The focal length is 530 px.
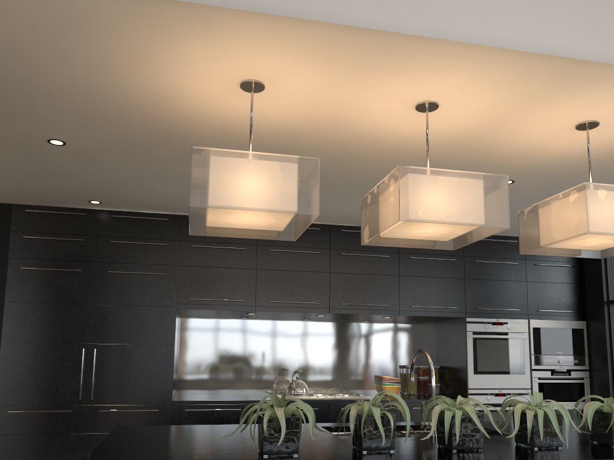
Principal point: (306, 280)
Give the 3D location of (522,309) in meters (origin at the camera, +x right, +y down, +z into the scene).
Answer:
(2.26, 0.31, 5.54)

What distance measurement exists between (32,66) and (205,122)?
0.89 metres

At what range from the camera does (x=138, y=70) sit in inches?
95.7

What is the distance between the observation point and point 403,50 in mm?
2235

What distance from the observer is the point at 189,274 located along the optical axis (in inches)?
192

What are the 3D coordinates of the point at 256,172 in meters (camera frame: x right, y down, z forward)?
(-0.21, -0.45, 2.21)

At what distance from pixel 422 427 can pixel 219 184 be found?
4.75 feet

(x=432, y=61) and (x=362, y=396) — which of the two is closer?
(x=432, y=61)

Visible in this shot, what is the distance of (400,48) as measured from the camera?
2.22 metres

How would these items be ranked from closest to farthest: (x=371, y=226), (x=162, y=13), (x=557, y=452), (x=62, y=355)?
(x=162, y=13) → (x=557, y=452) → (x=371, y=226) → (x=62, y=355)

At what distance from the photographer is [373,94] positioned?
2620 mm

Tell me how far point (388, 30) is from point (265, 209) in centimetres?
86

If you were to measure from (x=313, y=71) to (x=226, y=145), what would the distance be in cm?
102

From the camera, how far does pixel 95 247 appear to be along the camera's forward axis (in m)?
4.73

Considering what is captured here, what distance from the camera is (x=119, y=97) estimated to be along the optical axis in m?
2.69

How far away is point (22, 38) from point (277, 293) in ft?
10.4

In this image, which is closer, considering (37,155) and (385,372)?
(37,155)

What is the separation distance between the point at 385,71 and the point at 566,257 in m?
4.20

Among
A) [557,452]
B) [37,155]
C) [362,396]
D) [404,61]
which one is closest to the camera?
[557,452]

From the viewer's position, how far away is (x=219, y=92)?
8.60 ft

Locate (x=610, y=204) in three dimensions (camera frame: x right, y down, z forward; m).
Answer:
(1.47, -0.37, 2.56)

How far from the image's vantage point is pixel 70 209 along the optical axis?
15.5 ft

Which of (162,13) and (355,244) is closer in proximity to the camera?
(162,13)
